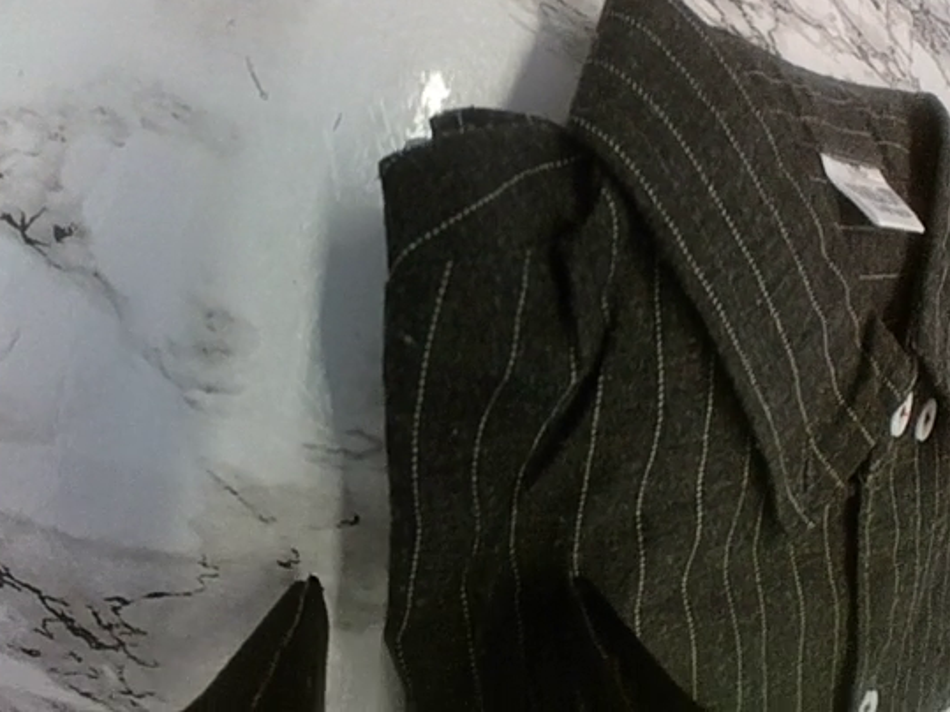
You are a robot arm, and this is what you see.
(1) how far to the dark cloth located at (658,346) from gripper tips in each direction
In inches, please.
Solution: Go 1.3 in right, 1.7 in up and 0.6 in forward.
